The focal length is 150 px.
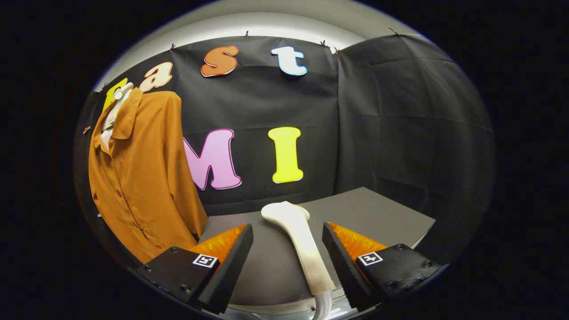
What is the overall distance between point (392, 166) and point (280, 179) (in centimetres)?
64.5

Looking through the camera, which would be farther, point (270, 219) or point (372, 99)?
point (372, 99)

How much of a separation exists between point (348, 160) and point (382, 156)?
0.23 metres

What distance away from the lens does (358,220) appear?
0.947ft

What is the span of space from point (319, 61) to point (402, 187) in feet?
3.45

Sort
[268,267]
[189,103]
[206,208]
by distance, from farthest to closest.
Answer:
[206,208] > [189,103] > [268,267]

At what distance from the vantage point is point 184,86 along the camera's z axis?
494 millimetres

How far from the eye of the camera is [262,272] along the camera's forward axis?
17.7 cm

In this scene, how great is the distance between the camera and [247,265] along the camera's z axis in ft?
0.63

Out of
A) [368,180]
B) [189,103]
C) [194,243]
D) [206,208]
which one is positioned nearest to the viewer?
[194,243]

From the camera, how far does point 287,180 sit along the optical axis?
0.82m

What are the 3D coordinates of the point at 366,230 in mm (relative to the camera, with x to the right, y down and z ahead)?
(166, 156, 246)

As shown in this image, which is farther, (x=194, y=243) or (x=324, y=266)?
(x=194, y=243)

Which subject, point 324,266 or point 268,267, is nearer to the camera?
point 324,266

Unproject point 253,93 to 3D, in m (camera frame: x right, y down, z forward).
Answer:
(-0.178, -0.428, 0.649)

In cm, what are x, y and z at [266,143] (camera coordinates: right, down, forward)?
(-10.7, -13.3, 73.5)

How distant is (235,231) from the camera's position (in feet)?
0.40

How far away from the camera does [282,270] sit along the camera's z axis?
7.21 inches

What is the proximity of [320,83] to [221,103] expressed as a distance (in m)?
0.61

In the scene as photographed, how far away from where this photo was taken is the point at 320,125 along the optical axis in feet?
2.73

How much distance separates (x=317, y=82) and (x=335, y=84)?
15.3 cm

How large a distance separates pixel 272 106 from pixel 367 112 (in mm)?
563

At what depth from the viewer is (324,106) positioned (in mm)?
819
